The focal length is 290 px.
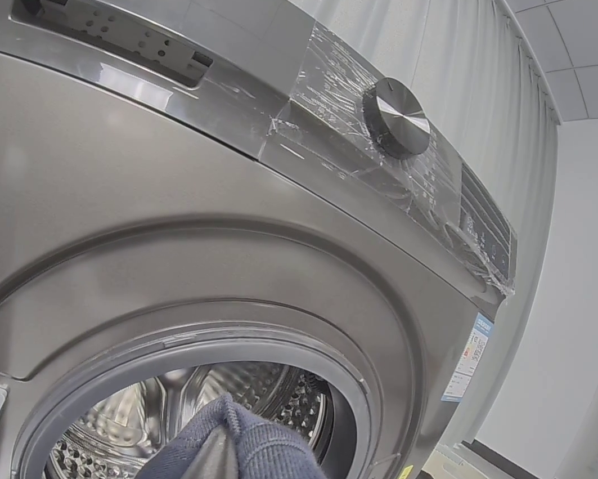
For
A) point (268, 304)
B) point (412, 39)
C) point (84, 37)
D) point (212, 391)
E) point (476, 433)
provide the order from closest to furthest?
point (84, 37) → point (268, 304) → point (212, 391) → point (412, 39) → point (476, 433)

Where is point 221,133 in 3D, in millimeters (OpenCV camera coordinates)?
(-41, -59, 154)

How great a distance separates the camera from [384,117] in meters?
0.193

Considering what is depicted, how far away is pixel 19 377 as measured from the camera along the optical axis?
4.38 inches

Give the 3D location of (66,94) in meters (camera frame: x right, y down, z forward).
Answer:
(-0.114, -0.079, 0.112)

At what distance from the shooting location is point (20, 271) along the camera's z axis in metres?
0.108

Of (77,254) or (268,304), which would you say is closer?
(77,254)

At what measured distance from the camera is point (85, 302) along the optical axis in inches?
5.22

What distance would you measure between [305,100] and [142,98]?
0.306 feet

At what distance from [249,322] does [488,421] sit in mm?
2555

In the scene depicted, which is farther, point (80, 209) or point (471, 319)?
point (471, 319)

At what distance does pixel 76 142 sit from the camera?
0.118 m

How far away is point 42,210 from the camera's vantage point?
0.112 m

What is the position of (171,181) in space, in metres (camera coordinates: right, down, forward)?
(-0.067, -0.032, 0.145)

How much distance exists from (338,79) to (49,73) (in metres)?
0.176

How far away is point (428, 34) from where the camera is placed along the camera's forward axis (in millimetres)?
1140

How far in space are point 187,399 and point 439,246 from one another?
0.462 metres

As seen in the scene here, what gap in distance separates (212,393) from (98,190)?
1.518 ft

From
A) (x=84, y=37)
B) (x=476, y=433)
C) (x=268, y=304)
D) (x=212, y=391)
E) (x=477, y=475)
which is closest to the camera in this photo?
(x=84, y=37)

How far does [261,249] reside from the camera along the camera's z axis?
184 millimetres

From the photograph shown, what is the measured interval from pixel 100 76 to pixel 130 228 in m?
0.084

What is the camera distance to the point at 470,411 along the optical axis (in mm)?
1681

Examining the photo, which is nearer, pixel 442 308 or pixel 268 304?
pixel 268 304
